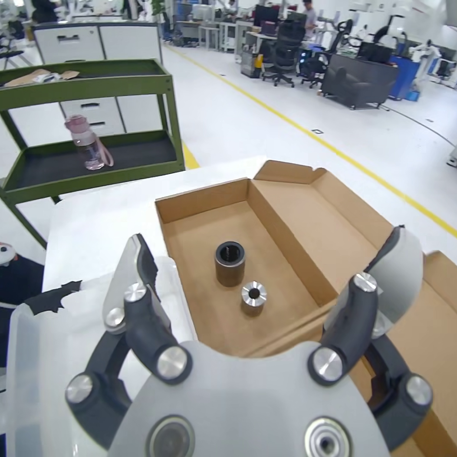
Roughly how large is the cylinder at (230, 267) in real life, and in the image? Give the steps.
Real size ~ 8.1 cm
Edges: (230, 241), (230, 287)
Size in pixels = 287 - 241 = 46 px
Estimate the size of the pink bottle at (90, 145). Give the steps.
Real size ~ 21.7 cm
Edges: (75, 115), (101, 167)
Size in pixels = sqrt((101 - 75)**2 + (167 - 115)**2) = 58 px
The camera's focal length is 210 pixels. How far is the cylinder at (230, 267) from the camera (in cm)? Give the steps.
Depth = focal length * real size / size in pixels = 210 * 8.1 / 46 = 37.0 cm
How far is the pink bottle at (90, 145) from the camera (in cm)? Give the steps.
Depth = focal length * real size / size in pixels = 210 * 21.7 / 58 = 78.6 cm
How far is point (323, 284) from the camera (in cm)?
33.5
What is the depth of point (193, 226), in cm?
45.8
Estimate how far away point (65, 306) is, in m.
0.260
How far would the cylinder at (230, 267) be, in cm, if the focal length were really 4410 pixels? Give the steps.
Depth = focal length * real size / size in pixels = 4410 * 8.1 / 46 = 776.5 cm
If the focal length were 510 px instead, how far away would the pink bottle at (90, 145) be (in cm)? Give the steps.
Depth = focal length * real size / size in pixels = 510 * 21.7 / 58 = 190.8 cm
